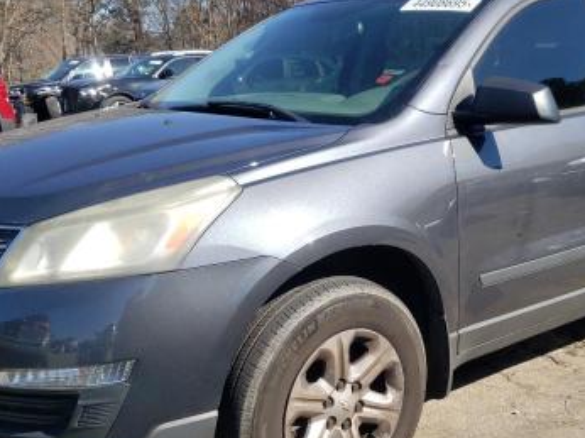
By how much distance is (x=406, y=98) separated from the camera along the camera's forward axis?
3.21 meters

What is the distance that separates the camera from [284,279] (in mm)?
2709

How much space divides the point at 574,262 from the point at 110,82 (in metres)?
14.5

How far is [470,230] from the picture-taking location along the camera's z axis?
3.22m

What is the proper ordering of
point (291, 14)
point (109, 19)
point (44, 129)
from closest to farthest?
point (44, 129) → point (291, 14) → point (109, 19)

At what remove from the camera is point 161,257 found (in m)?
2.55

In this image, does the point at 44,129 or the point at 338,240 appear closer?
the point at 338,240

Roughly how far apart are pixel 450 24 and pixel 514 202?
742mm

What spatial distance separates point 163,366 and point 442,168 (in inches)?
48.4

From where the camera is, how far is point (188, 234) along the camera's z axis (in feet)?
8.48

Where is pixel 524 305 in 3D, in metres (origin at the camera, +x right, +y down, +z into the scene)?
(0.93, 0.35, 3.51)

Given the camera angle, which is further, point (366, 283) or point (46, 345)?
point (366, 283)

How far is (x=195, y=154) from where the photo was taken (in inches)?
114

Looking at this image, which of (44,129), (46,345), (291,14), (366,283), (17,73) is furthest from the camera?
(17,73)

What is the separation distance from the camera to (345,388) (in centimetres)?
292

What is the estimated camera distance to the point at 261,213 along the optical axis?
2.69 m

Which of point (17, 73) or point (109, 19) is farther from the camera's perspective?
point (109, 19)

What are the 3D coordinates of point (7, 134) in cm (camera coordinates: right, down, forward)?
(-111, -33, 363)

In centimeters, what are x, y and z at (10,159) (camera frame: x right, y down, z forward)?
(-93, -19, 309)

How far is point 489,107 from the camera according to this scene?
3131 millimetres

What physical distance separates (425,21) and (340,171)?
1.01 metres

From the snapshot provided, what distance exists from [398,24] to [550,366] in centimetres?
182

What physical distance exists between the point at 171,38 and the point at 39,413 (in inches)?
1994
